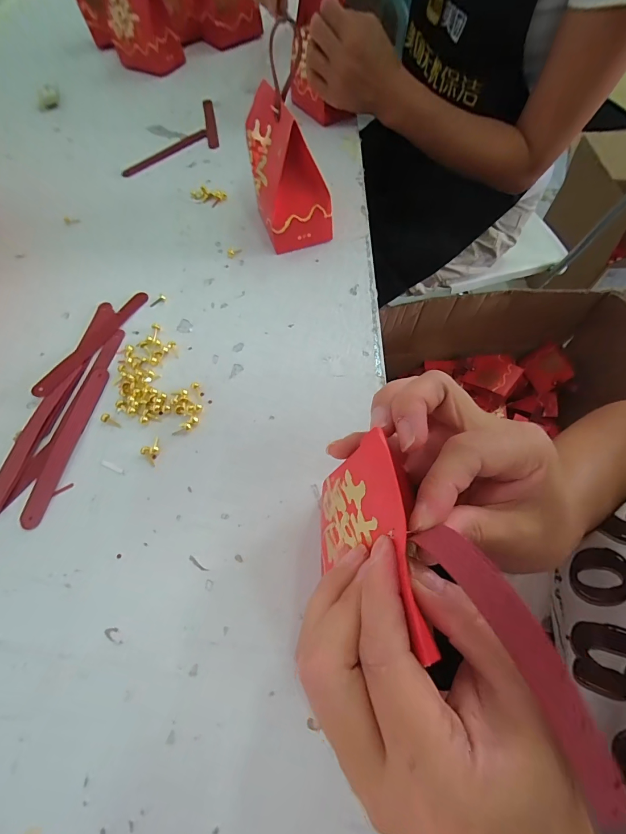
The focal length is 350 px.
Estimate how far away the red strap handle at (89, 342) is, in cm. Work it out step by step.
Endpoints: (137, 293), (36, 397)
Physical span ~ 13.0 cm
Apparent span = sqrt((137 - 36)**2 + (397 - 293)**2) = 145 px
Distance from the camera = focal length * physical span / apparent span = 350 * 13.0 / 145 = 31.4 cm
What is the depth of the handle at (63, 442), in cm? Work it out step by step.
Endpoints: (99, 368), (24, 529)
Physical span ~ 13.9 cm
Apparent span = sqrt((99 - 24)**2 + (529 - 368)**2) = 178 px
Distance from the camera = focal length * physical span / apparent span = 350 * 13.9 / 178 = 27.3 cm
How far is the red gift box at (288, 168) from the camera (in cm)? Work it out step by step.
Endpoints: (262, 81), (317, 245)
Physical span ~ 16.5 cm
Apparent span = sqrt((317 - 262)**2 + (245 - 81)**2) = 173 px
Distance from the camera = focal length * physical span / apparent span = 350 * 16.5 / 173 = 33.4 cm
